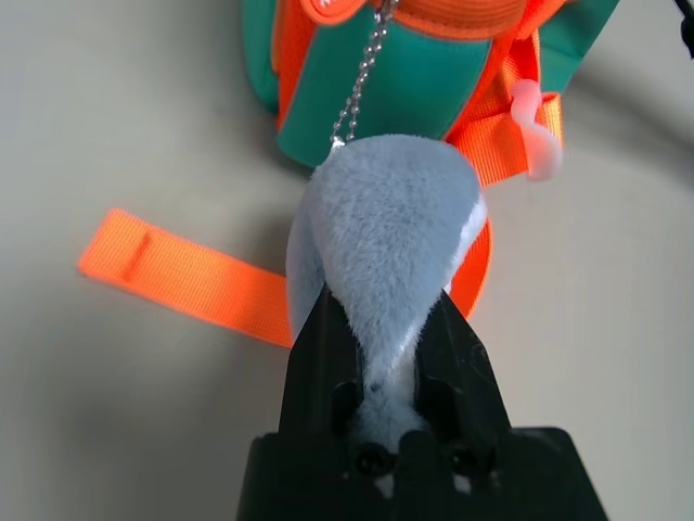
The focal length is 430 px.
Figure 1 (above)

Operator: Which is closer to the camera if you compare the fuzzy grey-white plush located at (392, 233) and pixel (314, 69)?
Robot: Looks like the fuzzy grey-white plush located at (392, 233).
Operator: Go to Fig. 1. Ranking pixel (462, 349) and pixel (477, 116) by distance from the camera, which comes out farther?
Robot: Pixel (477, 116) is more distant.
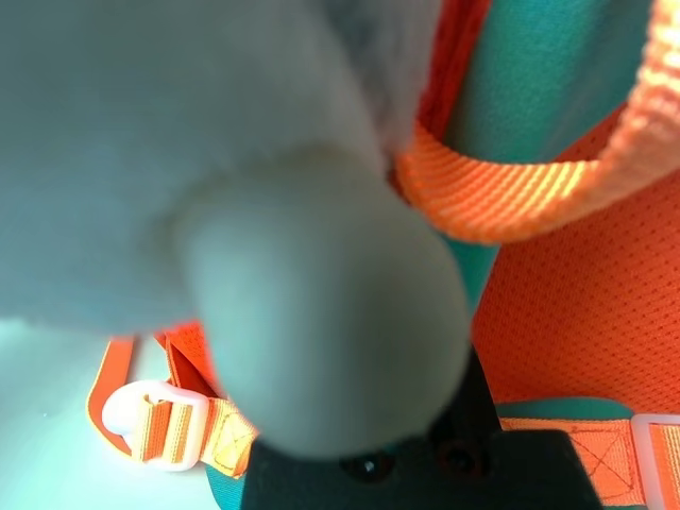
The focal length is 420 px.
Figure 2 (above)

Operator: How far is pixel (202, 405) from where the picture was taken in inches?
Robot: 5.3 inches, roughly.
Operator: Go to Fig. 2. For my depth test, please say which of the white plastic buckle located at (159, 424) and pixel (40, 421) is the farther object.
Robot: It's pixel (40, 421).
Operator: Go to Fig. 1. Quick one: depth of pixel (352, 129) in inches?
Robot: Pixel (352, 129) sits about 6.2 inches away.
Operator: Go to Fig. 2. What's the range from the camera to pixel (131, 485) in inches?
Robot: 7.8 inches or so.
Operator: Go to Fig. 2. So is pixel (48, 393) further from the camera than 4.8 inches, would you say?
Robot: Yep
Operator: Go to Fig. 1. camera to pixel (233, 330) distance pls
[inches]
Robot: I'd say 5.7 inches.
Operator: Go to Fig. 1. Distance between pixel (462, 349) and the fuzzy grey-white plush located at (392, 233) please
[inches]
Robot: About 1.3 inches.
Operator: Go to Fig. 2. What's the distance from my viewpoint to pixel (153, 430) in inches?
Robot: Approximately 5.2 inches.
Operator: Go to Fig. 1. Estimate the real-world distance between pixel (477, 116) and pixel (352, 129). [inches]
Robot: Close to 1.9 inches.
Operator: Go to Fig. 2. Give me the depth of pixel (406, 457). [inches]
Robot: Around 2.5 inches.
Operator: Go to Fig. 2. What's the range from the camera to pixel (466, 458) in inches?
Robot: It's roughly 2.5 inches from the lens.
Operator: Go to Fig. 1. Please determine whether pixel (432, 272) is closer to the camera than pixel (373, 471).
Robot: Nope
